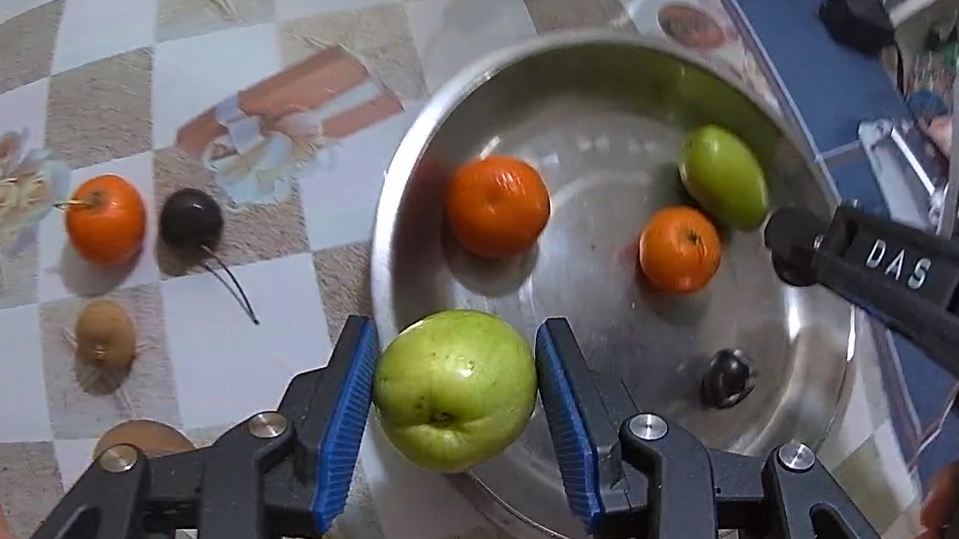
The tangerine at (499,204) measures 0.039 metres across.
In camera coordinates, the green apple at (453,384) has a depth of 0.095 metres.
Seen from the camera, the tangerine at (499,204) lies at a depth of 0.181 metres.
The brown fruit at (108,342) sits 0.149 metres from the camera.
